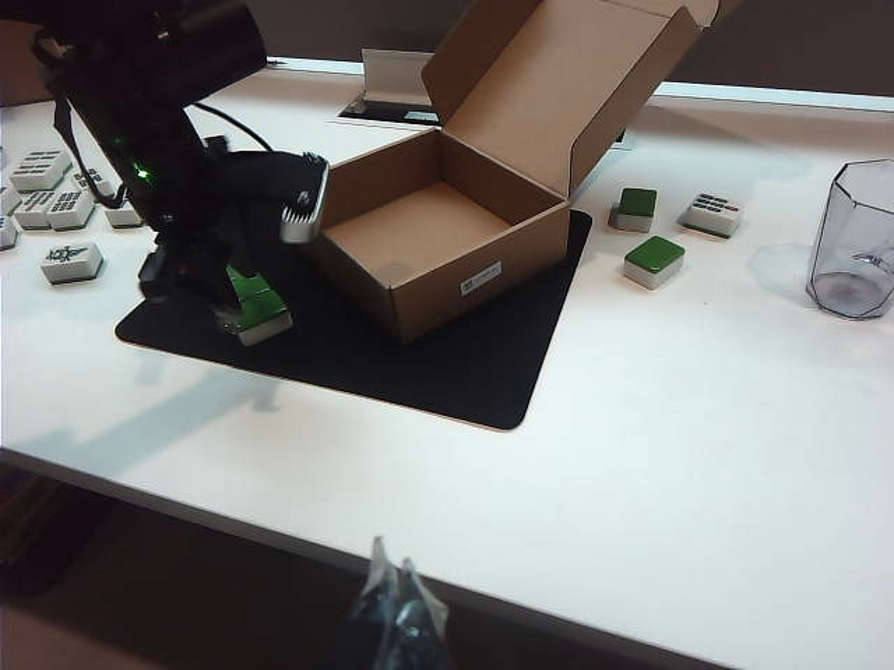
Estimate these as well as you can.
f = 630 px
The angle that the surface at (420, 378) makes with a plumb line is 90°.
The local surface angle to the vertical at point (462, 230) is 89°.
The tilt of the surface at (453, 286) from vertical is 3°.
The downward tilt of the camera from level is 43°.
